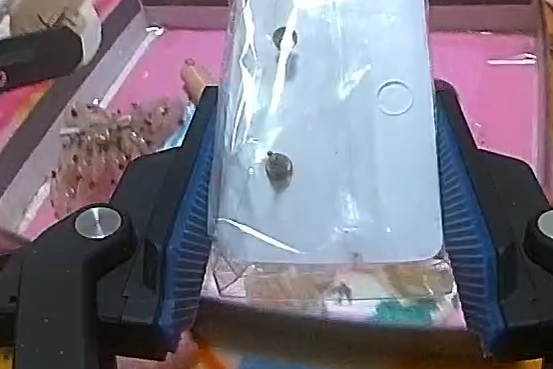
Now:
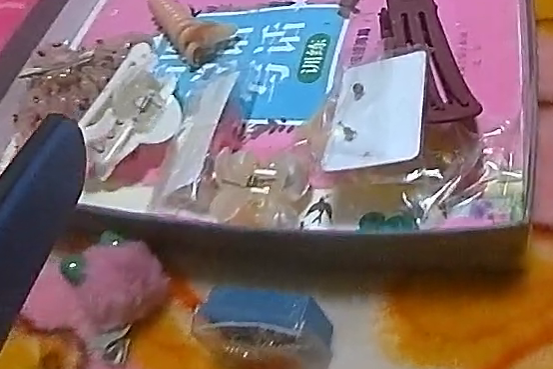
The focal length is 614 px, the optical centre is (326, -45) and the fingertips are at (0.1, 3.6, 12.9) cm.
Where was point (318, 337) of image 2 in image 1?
out of view
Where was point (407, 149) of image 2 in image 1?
[427, 248]
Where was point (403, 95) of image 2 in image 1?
[423, 191]
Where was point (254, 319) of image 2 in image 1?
out of view
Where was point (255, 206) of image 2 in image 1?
[280, 286]
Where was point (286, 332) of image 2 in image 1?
out of view
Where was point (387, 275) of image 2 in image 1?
[401, 357]
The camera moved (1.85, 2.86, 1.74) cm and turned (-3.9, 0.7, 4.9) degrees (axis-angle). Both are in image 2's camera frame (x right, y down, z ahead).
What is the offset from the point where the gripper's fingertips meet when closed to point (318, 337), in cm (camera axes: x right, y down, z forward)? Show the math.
Match in image 1: out of view, so can't triangulate
Depth by eye ≈ 19.0 cm
Right of the camera ≈ -0.3 cm
Down from the camera ≈ 13.7 cm
Offset = (right, down, depth) - fingertips = (-0.3, 13.7, 19.0) - (0.1, 3.6, 12.9) = (-0.4, 10.1, 6.1) cm
Would closing now pinch that exact spot? no
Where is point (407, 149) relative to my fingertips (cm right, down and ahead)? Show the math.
Match in image 1: (427, 248)
Lens distortion: too large to triangulate
Depth by eye ≈ 22.2 cm
Right of the camera ≈ 3.0 cm
Down from the camera ≈ 7.3 cm
Offset = (right, down, depth) - fingertips = (3.0, 7.3, 22.2) - (0.1, 3.6, 12.9) = (2.9, 3.7, 9.3) cm
Would closing now pinch that exact spot? no
